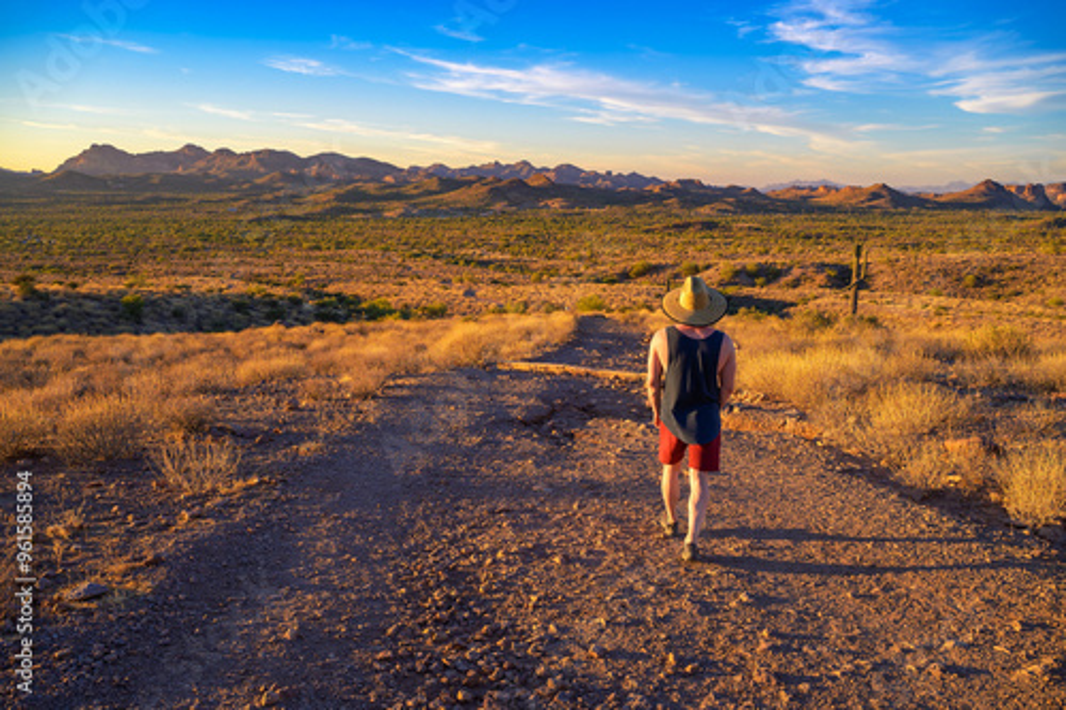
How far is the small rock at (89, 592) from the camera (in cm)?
366.4
